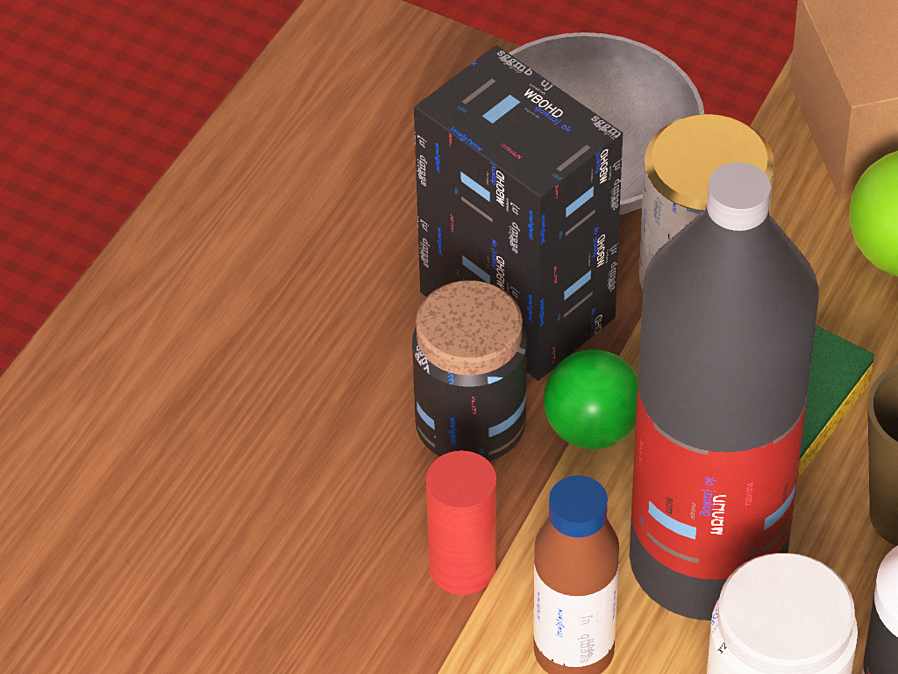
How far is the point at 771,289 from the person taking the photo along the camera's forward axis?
154.7cm

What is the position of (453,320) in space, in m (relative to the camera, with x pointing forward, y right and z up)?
(1.751, 0.003, 0.009)

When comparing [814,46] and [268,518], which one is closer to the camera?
[268,518]

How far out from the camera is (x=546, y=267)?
69.78 inches

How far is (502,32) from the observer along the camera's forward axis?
10.890 feet

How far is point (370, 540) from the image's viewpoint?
1779 millimetres

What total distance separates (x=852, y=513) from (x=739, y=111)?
150.2 centimetres

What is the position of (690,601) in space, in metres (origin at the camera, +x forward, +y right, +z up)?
(1.727, 0.132, -0.144)

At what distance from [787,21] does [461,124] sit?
1.622 meters

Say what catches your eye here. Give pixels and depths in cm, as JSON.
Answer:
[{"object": "ball", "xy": [592, 399], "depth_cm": 177.1}]

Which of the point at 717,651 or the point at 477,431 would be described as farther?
the point at 477,431

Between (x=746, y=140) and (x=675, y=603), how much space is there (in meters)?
0.274

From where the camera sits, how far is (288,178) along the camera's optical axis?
6.397ft

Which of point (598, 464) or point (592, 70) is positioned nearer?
point (598, 464)

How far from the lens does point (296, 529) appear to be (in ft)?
5.854

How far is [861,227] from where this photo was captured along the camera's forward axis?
1857mm

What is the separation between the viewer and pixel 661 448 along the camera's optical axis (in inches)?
64.49

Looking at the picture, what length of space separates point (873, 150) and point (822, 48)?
0.069 meters
